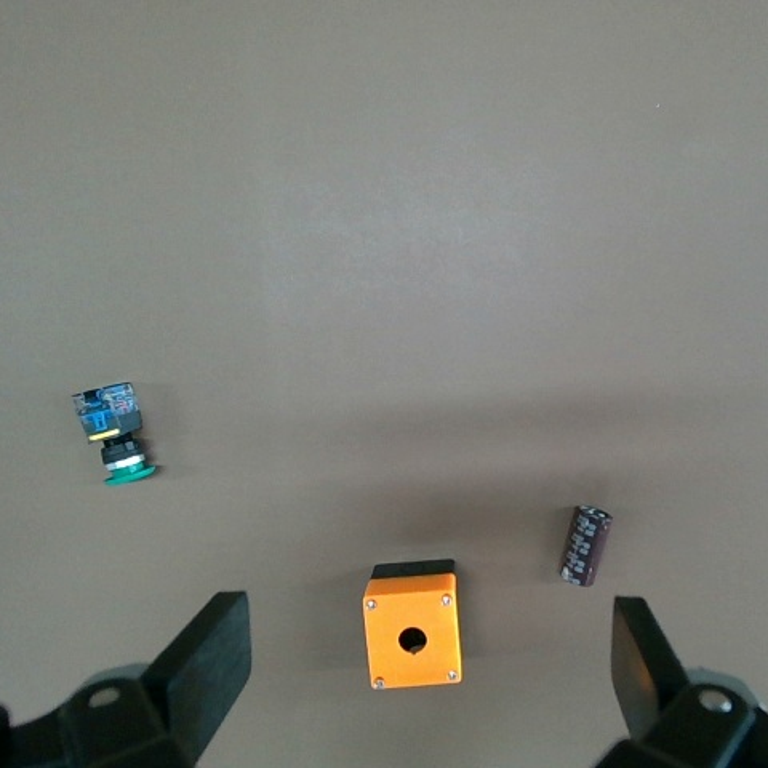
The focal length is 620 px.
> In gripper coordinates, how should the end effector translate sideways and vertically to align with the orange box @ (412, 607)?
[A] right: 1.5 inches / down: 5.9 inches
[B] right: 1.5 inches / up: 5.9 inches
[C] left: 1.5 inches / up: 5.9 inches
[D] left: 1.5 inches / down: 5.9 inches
[D]
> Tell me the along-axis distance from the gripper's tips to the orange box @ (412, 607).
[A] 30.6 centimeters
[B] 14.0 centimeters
[A]
